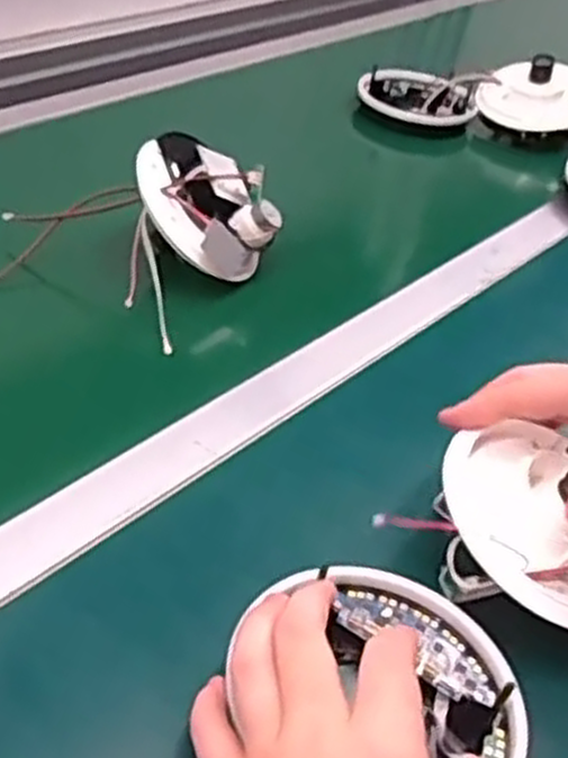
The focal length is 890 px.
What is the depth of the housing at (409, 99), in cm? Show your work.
Edge pixels: (356, 86), (477, 113)
True span ≈ 13.9 cm
Span in the image = √((477 − 356)² + (113 − 86)²) = 124 px
Distance = focal length × true span ÷ span in the image = 890 × 13.9 ÷ 124 = 99.8 cm
